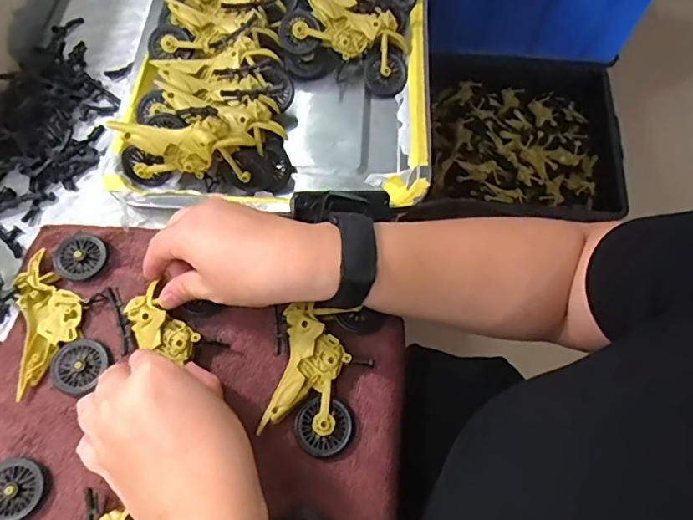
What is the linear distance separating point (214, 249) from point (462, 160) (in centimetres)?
90.8

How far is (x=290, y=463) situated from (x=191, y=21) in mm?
372

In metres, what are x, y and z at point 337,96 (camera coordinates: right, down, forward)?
(-0.008, -0.149, 0.471)

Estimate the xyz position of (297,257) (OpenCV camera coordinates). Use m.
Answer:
(-0.029, -0.002, 0.303)

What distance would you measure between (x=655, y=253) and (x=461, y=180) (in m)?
0.838

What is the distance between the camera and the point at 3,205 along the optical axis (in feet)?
1.375

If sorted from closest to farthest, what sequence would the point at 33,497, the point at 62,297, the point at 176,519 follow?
the point at 176,519 → the point at 33,497 → the point at 62,297

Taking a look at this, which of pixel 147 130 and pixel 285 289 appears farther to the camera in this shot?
pixel 147 130

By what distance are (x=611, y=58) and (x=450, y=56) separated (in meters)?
0.384

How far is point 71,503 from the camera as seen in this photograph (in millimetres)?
324

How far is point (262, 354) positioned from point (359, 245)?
11.6cm

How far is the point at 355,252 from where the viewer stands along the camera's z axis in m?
0.306

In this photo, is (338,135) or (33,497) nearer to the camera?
(33,497)

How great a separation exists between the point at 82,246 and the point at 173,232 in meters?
0.120

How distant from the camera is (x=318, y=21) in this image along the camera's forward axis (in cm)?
46.2

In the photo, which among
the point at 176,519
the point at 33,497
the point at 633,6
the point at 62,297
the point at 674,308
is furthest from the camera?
the point at 633,6

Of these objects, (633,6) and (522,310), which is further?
(633,6)

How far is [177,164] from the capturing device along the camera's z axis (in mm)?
403

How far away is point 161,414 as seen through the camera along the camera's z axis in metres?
0.258

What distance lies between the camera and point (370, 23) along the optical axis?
453 mm

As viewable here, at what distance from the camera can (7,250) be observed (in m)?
0.405

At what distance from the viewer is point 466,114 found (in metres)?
1.183

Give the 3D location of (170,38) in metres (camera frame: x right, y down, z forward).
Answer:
(-0.153, -0.193, 0.450)
